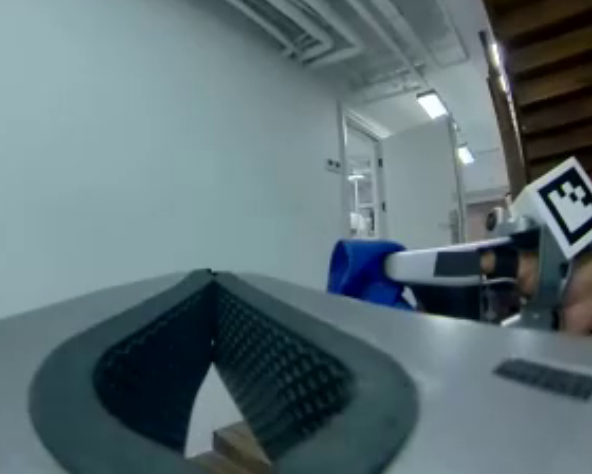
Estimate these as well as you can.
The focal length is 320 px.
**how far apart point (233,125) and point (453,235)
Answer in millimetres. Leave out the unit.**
2168

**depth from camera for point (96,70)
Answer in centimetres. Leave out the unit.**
101.4

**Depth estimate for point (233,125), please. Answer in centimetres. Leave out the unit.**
168.5

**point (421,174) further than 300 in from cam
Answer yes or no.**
no

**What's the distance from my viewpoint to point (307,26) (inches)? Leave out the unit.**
71.4

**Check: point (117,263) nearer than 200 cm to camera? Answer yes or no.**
yes

